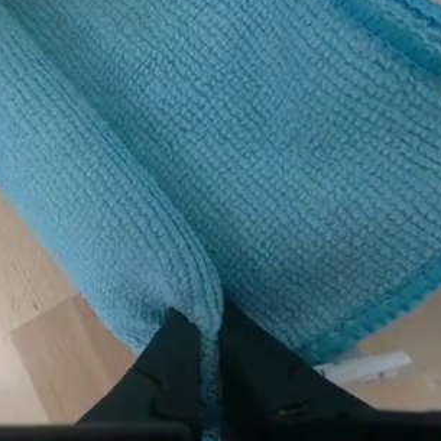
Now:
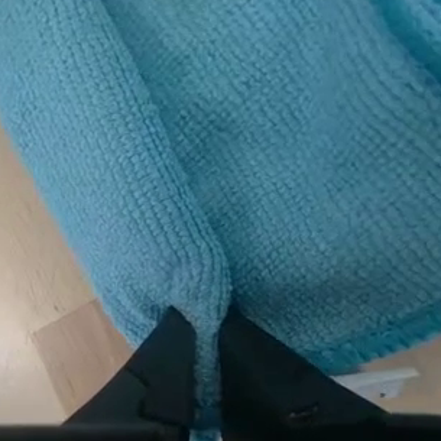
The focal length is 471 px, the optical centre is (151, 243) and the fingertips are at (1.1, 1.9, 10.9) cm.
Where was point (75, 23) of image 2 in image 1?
[14, 62]
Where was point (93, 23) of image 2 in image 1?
[30, 59]
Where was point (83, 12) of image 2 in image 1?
[18, 51]
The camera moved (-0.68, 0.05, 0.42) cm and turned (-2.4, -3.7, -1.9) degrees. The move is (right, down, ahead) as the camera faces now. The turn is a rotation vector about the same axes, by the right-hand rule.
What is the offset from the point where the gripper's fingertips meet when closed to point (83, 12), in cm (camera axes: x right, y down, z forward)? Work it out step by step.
In image 1: (18, 51)
Lens distortion: small
Corrected for the turn = (18, 51) rotated by (2.4, 3.7, 1.9) degrees = (55, 27)
Disparity in x = 55 - 83 = -28 px
Pixels from centre = 55 - 151 = -96 px
Depth = (focal length · move right - pixels from centre · move ahead) / disparity = (471 · (-0.68) - (-96) · 0.42) / (-28) = (-320.28 - (-40.32)) / (-28) = -279.96 / (-28) = 10.0 cm
Right of the camera = (x - centre x) · depth / focal length = (83 - 151) · 10.0 / 471 = -1.4 cm
Down from the camera = (y - centre y) · depth / focal length = (12 - 243) · 10.0 / 471 = -4.9 cm
Offset = (right, down, depth) - fingertips = (-1.4, -4.9, 10.0) - (1.1, 1.9, 10.9) = (-2.5, -6.8, -0.9) cm
Between the fingers? no
